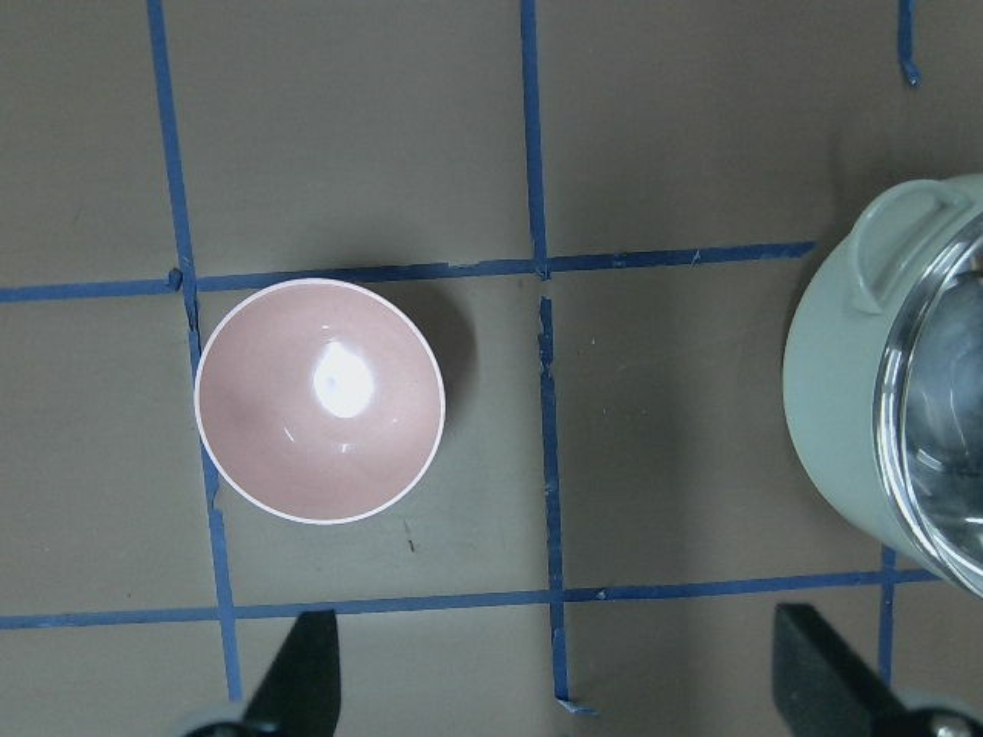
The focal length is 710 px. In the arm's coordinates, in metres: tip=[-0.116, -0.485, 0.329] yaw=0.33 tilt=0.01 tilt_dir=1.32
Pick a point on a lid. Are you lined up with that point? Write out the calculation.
Lid: pixel (930, 392)
Spot straight below the gripper: (513, 405)
Offset right in the picture ≈ 0.262 m
Offset up in the picture ≈ 0.009 m
Picture right, in the arm's axes = (cos(yaw), sin(yaw)) = (cos(0.33), sin(0.33)) = (0.946, 0.324)
Picture up, in the arm's axes = (-sin(yaw), cos(yaw)) = (-0.324, 0.946)
Move = offset right × picture right + offset up × picture up = 0.262 × (0.946, 0.324) + 0.009 × (-0.324, 0.946) = (0.245, 0.093) m
Target = tip + move = (-0.116, -0.485) + (0.245, 0.093) = (0.129, -0.392) m
Distance to move = √(0.245² + 0.093²) = 0.262 m
Lined up (within 0.02 m)? 0.262 ≥ 0.02, so no
